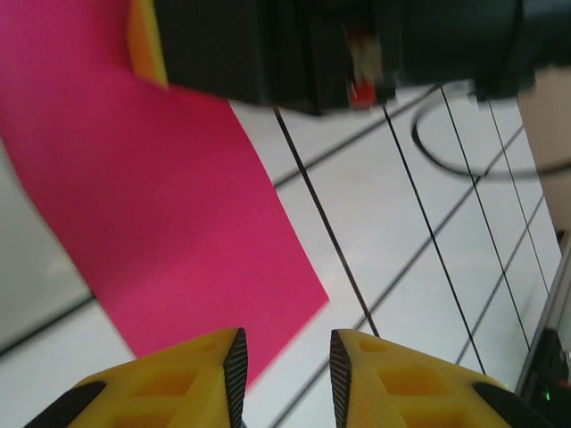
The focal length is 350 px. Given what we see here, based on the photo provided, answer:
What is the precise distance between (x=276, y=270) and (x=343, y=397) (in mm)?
107

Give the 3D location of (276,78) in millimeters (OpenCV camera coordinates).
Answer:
(-2, -42, 109)

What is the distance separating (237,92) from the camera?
0.355 ft

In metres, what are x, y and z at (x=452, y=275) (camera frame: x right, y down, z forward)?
(0.142, 0.050, 0.295)

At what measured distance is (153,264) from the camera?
0.468 feet

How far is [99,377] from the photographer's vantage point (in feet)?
0.215

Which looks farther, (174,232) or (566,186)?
(566,186)

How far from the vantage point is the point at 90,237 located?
129 millimetres

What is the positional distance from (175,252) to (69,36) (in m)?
0.092

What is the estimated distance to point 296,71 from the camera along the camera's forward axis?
10.6 cm

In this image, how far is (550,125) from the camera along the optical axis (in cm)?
50.8

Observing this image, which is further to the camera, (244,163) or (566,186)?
(566,186)

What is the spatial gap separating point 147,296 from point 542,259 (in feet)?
1.602

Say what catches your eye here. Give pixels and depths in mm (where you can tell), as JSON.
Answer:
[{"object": "cable", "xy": [432, 159]}, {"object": "paper", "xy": [161, 224], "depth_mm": 147}]

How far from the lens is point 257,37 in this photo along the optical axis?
0.335 ft

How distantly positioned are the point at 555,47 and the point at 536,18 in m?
0.014

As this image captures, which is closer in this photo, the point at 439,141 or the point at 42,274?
the point at 42,274

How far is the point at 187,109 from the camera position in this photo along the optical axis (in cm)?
15.9
